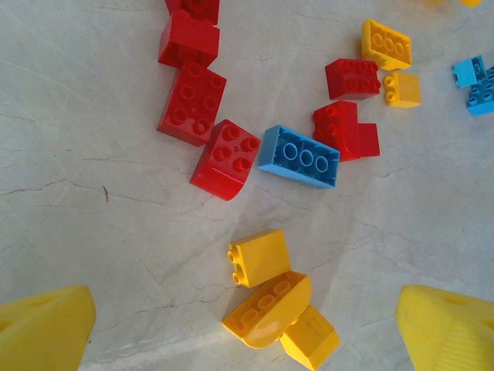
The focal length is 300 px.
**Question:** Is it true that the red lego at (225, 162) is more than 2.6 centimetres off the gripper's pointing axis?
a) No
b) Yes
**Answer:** a

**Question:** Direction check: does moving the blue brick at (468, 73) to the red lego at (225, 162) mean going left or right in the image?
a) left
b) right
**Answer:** a

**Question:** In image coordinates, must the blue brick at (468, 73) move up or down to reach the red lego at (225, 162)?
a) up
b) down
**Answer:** b

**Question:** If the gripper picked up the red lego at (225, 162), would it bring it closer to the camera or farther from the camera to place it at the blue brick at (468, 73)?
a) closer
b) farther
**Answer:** b

